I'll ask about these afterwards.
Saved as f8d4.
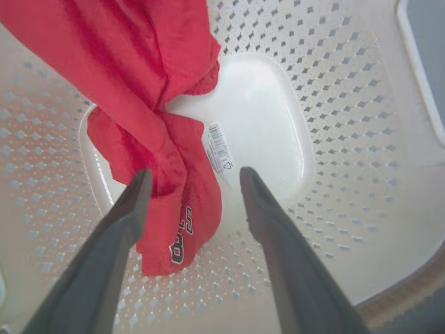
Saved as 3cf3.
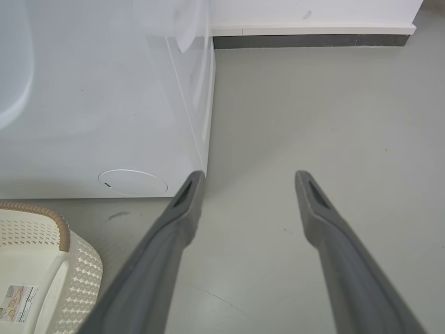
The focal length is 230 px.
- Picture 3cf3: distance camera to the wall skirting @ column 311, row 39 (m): 0.75
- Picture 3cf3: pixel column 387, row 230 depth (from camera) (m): 0.41
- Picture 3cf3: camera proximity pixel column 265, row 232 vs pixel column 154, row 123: pixel column 154, row 123
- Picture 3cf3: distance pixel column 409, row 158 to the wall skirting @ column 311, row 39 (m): 0.51
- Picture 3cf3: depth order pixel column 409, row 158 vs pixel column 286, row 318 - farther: pixel column 409, row 158
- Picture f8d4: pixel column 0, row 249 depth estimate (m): 0.12
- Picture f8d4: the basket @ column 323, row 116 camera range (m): 0.25
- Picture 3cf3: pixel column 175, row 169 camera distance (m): 0.38
